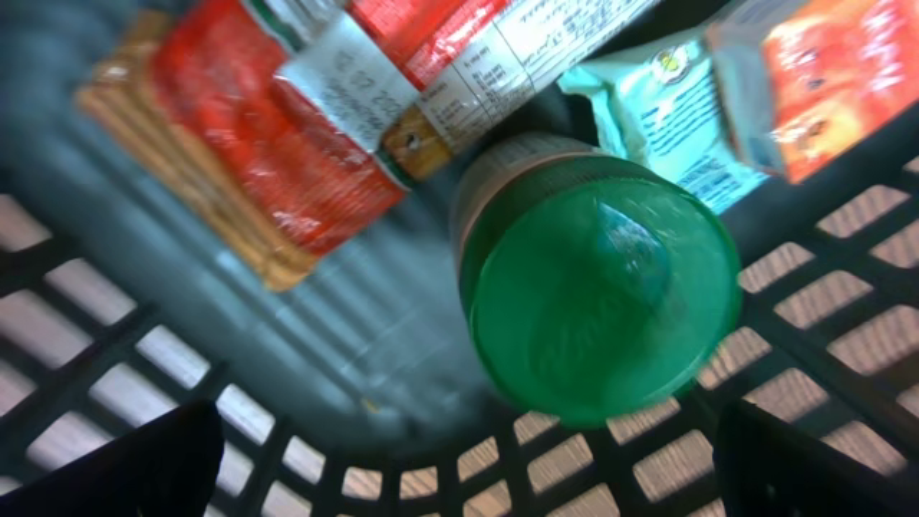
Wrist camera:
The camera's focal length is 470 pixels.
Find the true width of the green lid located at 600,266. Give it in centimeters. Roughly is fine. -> 6 centimeters
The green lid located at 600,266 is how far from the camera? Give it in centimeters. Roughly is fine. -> 11 centimeters
